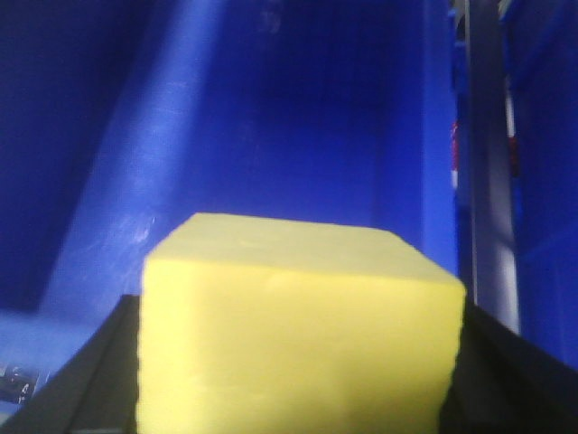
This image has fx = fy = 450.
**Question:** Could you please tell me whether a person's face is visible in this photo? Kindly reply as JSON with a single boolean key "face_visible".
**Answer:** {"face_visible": false}

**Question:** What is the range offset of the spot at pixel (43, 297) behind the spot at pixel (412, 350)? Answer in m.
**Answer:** 0.312 meters.

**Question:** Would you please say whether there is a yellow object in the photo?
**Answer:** Yes, there is a yellow object in the photo.

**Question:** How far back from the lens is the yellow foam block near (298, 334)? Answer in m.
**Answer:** 0.074 meters.

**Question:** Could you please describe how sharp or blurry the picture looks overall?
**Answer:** The picture looks soft and somewhat blurry overall, with little fine detail.

